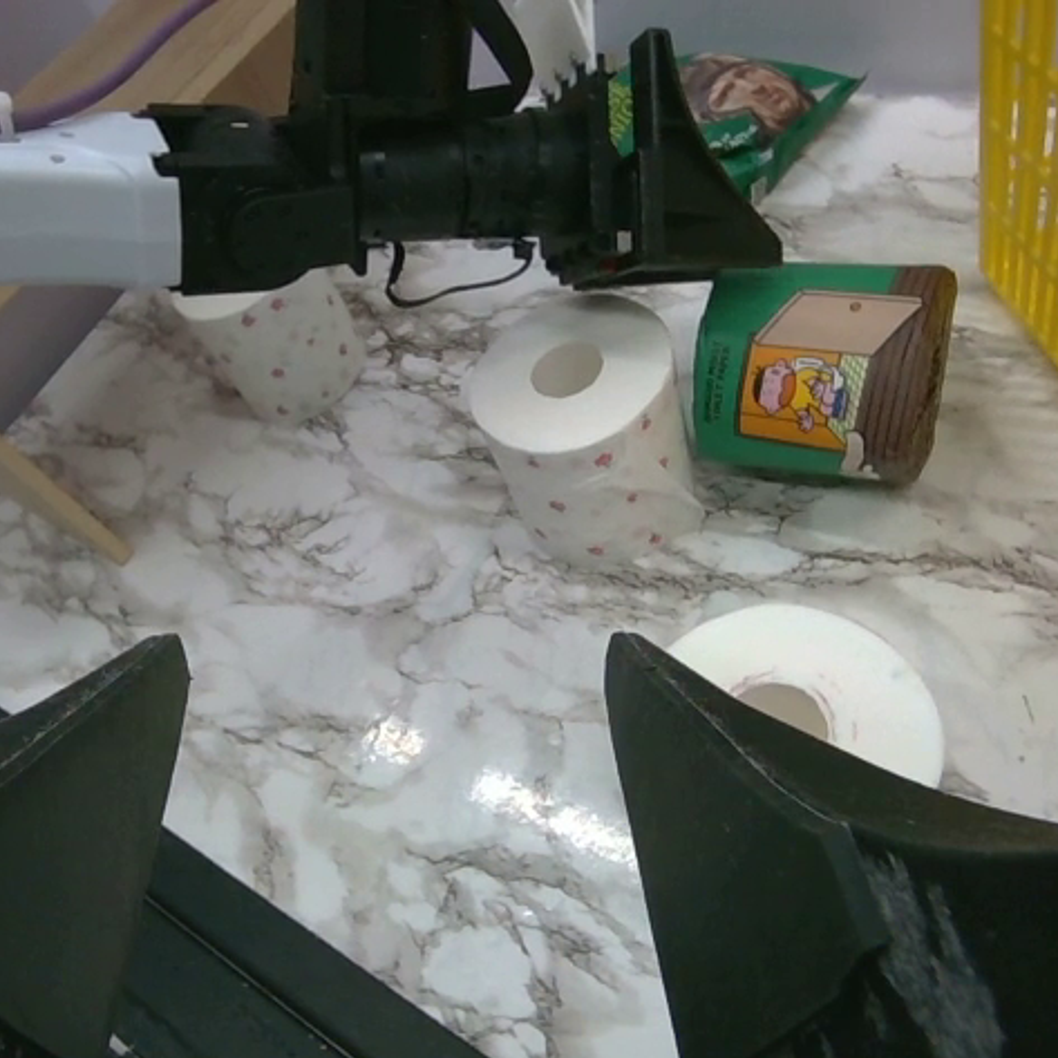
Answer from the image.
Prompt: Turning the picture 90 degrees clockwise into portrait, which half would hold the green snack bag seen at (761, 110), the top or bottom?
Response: Bottom.

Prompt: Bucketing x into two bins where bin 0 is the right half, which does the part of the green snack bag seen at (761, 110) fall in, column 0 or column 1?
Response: Column 0.

